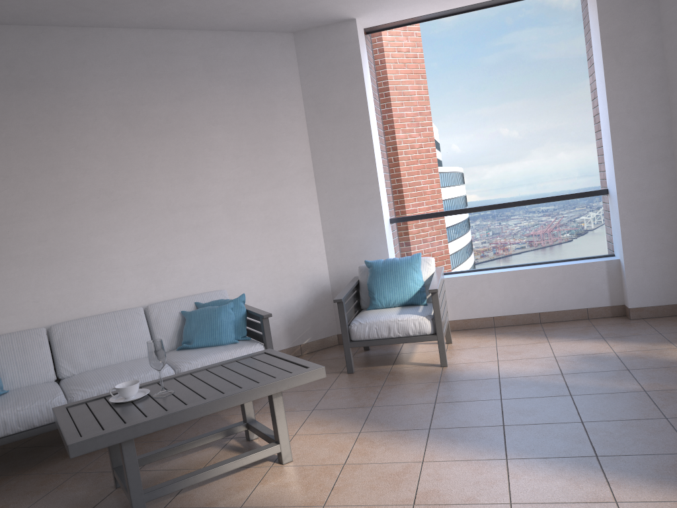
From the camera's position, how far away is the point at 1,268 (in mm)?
4132

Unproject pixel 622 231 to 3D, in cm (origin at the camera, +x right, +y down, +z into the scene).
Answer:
(235, -19, 485)

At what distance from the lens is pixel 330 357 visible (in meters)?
5.12

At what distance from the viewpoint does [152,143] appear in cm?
467

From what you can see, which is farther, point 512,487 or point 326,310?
point 326,310

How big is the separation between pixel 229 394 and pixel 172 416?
29 cm

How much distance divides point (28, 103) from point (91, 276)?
132cm

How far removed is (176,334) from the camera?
4452 millimetres

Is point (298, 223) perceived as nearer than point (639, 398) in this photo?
No

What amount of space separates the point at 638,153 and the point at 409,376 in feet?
8.59

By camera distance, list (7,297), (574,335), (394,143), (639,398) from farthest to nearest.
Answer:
(394,143)
(574,335)
(7,297)
(639,398)

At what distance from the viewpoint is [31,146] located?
423 cm

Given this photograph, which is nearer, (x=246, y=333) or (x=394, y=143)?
(x=246, y=333)

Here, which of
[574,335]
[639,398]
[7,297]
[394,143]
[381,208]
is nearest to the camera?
[639,398]

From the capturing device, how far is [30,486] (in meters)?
3.28

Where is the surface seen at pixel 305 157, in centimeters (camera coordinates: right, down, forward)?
(-31, -89, 537)

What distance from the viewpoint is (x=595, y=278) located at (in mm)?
5084

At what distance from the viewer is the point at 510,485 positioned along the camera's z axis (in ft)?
8.34

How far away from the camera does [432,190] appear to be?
26.8ft

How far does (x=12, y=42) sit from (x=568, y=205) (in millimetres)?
4637

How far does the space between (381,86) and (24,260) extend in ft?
16.8

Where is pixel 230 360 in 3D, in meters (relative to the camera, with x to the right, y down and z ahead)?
(-0.65, 0.64, 3.53)

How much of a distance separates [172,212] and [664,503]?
383cm
